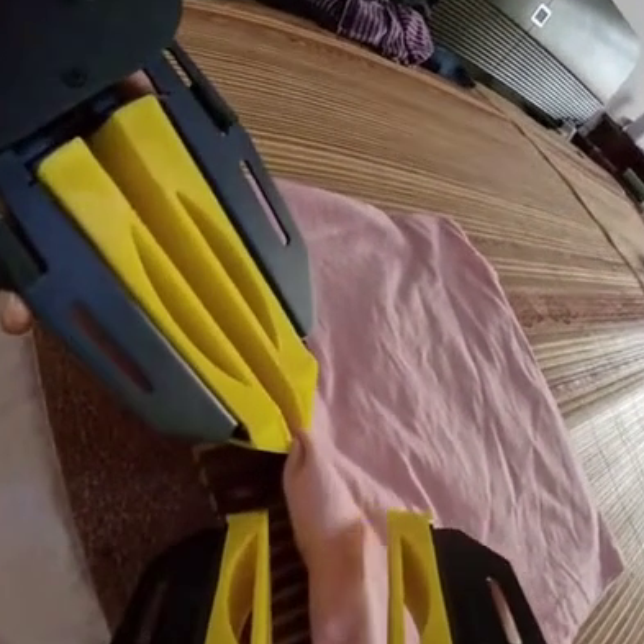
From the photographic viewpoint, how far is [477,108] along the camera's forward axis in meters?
1.25

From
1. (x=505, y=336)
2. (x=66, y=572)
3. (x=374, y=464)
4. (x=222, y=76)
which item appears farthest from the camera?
(x=222, y=76)

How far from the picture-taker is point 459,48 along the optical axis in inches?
71.01

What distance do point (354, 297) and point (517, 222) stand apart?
1.867ft

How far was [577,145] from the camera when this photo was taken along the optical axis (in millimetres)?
2534

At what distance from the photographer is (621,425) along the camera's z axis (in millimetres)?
611

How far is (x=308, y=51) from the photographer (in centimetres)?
85.9

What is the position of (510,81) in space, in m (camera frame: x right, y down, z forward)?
(0.871, -1.205, 2.051)

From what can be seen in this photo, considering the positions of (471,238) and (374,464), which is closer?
(374,464)

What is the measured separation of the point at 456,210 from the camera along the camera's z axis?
0.71 m

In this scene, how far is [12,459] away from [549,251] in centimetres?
89.0

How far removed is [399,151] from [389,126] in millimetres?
81

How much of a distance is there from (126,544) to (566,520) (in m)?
0.38

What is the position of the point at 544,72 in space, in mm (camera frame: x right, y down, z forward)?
(1076, -1316, 2087)

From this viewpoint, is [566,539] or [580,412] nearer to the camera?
[566,539]

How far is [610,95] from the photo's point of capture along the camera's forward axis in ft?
7.89

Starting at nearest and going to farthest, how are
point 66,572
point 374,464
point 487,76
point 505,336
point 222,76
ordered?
point 66,572, point 374,464, point 505,336, point 222,76, point 487,76

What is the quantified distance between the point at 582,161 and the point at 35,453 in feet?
7.74

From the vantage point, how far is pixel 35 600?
0.681ft

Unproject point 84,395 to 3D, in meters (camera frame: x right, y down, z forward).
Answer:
(-0.147, 0.039, 0.264)

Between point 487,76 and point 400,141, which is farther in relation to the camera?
point 487,76

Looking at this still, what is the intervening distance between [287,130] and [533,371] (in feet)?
1.38

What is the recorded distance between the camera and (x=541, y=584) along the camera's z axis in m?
0.32
